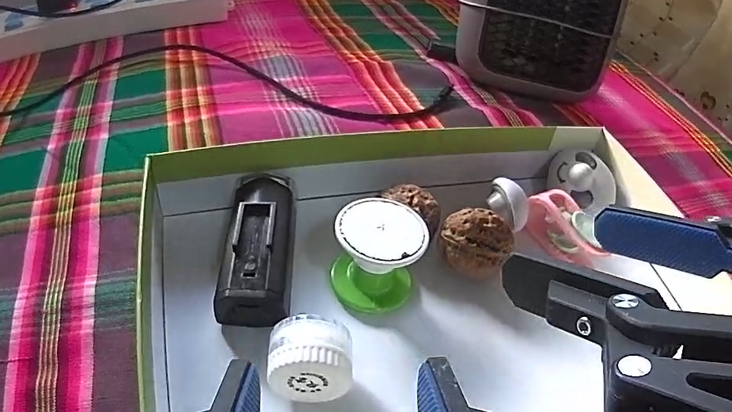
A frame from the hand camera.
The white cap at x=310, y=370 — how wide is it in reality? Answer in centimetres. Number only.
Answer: 2.6
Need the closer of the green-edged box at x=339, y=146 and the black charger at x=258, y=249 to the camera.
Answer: black charger
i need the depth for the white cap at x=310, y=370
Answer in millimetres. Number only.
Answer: 144
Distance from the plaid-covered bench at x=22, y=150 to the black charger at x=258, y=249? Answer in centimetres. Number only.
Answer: 18.0
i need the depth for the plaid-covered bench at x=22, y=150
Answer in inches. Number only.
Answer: 9.6
